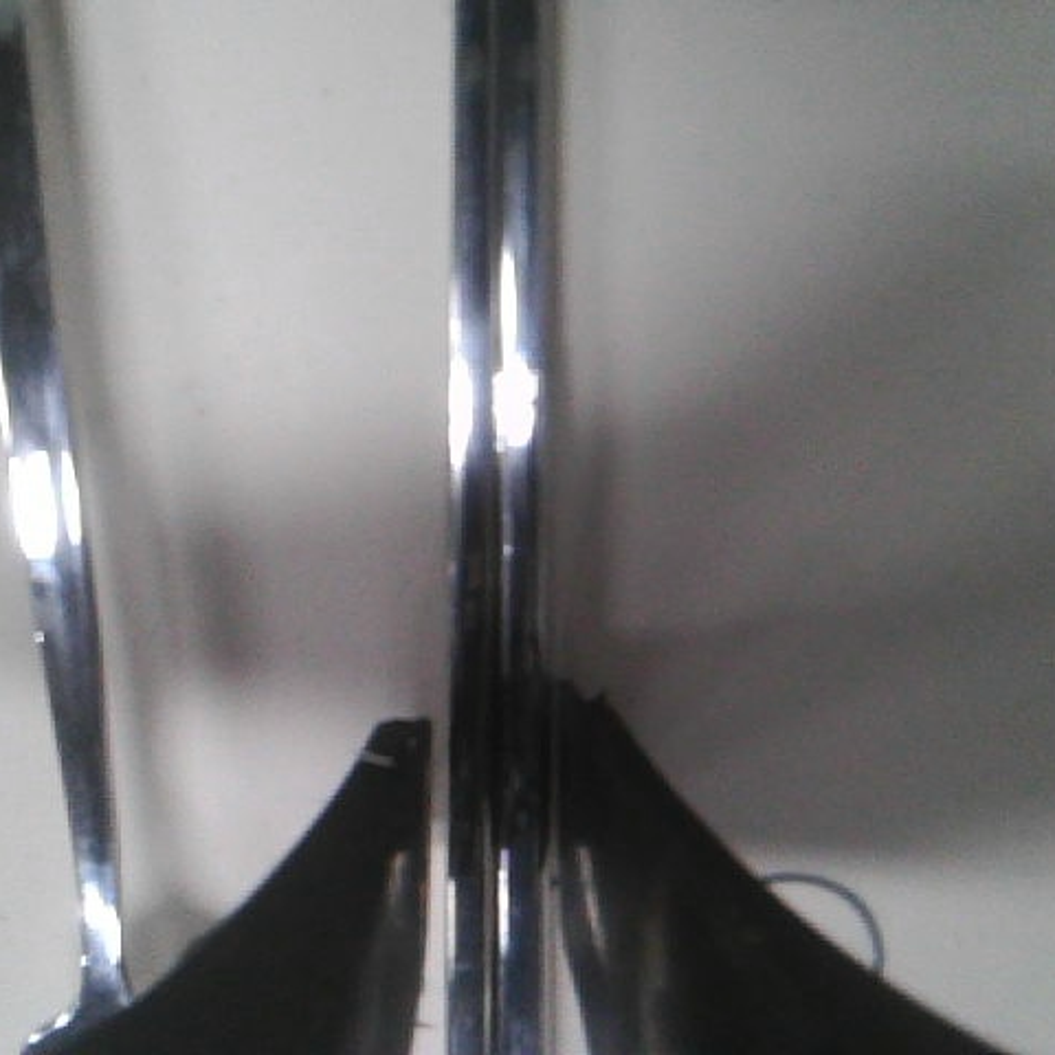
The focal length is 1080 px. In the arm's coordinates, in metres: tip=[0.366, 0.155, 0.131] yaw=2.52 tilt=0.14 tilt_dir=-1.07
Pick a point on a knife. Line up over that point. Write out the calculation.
Knife: at (497, 330)
Spot straight below the gripper: (514, 759)
Error right in the image ≈ -0.001 m
Error up in the image ≈ 0.048 m
Image right, in the arm's axes = (cos(yaw), sin(yaw)) = (cos(2.52), sin(2.52)) = (-0.813, 0.582)
Image up, in the arm's axes = (-sin(yaw), cos(yaw)) = (-0.582, -0.813)
Move = error right * image right + error up * image up = -0.001 * (-0.813, 0.582) + 0.048 * (-0.582, -0.813) = (-0.027, -0.040) m
Target = tip + move = (0.366, 0.155) + (-0.027, -0.040) = (0.339, 0.115) m
Length of the move = sqrt((-0.027)^2 + (-0.040)^2) = 0.048 m
Lined up already (within 0.02 m)? 0.048 >= 0.02, so no
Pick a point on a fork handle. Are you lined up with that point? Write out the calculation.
Fork handle: at (27, 440)
Spot straight below the gripper: (514, 759)
Error right in the image ≈ -0.053 m
Error up in the image ≈ 0.037 m
Image right, in the arm's axes = (cos(yaw), sin(yaw)) = (cos(2.52), sin(2.52)) = (-0.813, 0.582)
Image up, in the arm's axes = (-sin(yaw), cos(yaw)) = (-0.582, -0.813)
Move = error right * image right + error up * image up = -0.053 * (-0.813, 0.582) + 0.037 * (-0.582, -0.813) = (0.022, -0.061) m
Target = tip + move = (0.366, 0.155) + (0.022, -0.061) = (0.388, 0.094) m
Length of the move = sqrt(0.022^2 + (-0.061)^2) = 0.065 m
Lined up (within 0.02 m)? 0.065 >= 0.02, so no
